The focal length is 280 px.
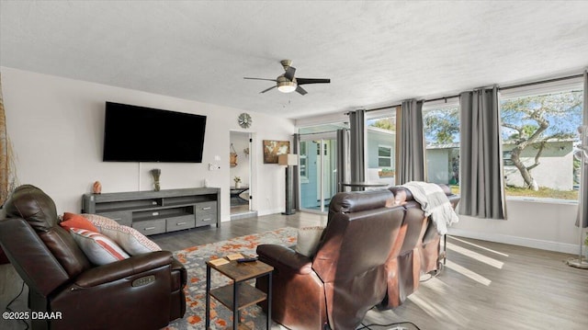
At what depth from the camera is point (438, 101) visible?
17.4 feet

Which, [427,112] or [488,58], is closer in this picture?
[488,58]

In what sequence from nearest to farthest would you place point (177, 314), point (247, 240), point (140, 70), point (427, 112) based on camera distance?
point (177, 314)
point (140, 70)
point (247, 240)
point (427, 112)

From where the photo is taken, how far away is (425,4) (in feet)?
7.70

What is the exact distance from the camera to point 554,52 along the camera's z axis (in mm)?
3352

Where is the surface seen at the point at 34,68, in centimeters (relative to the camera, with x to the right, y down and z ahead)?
(-360, -134, 388)

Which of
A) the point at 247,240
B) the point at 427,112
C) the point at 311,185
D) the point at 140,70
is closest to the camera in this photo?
the point at 140,70

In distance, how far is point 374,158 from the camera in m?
6.56

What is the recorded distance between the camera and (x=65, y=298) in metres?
1.66

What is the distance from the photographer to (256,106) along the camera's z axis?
620cm

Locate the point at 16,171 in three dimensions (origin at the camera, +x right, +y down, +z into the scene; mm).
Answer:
(-3865, 90, 3900)

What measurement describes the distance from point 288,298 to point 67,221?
5.85ft

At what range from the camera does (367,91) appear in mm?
5031

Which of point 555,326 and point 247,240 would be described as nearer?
point 555,326

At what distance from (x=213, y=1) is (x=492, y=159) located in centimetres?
475

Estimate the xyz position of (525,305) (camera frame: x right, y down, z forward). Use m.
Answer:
(2.12, 1.29, 2.56)

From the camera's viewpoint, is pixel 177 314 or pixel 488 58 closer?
pixel 177 314

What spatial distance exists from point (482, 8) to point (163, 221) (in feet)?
16.9

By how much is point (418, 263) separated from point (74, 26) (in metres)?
4.13

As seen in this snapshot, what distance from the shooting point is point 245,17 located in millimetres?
2527

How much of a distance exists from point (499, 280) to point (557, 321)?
0.81 meters

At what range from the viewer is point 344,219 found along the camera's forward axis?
70.1 inches

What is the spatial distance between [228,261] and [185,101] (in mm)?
4449
